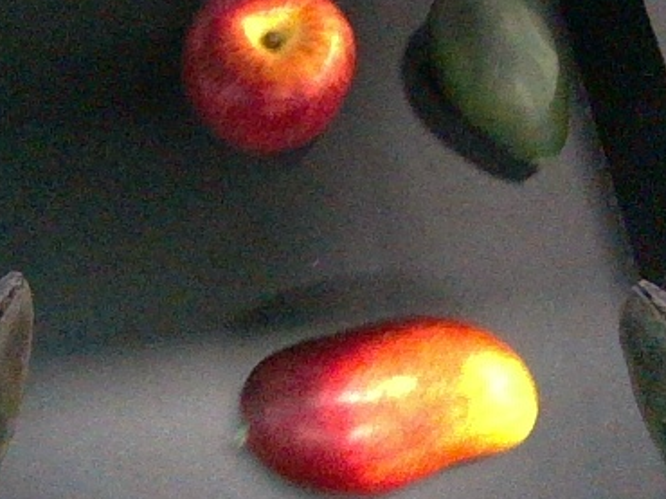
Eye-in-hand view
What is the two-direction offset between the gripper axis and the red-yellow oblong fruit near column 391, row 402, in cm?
You'd move 4.0 cm right and 15.4 cm down.

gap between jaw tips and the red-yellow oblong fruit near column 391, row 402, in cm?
About 19.5 cm straight-line.

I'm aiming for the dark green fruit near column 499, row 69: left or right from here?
Confirmed: right.

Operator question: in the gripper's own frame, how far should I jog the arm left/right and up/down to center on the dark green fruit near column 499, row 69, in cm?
Move 10.0 cm right and 6.8 cm down.

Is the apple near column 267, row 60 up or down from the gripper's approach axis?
It's down in the gripper's frame.

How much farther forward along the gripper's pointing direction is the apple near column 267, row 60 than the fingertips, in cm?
21.1 cm forward.

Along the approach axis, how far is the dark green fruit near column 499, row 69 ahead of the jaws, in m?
0.231 m more.

